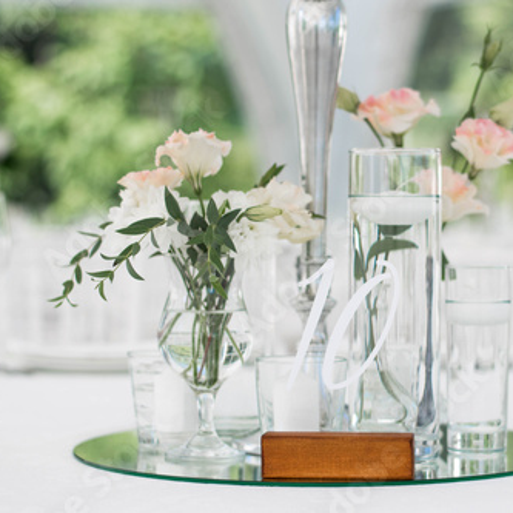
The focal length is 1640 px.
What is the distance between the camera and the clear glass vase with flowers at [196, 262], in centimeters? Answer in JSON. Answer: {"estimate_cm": 115.8}
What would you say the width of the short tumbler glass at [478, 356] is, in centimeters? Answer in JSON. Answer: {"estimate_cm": 4.2}
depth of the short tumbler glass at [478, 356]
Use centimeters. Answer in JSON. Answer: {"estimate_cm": 119.0}
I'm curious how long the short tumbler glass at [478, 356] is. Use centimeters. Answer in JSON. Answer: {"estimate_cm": 13.3}
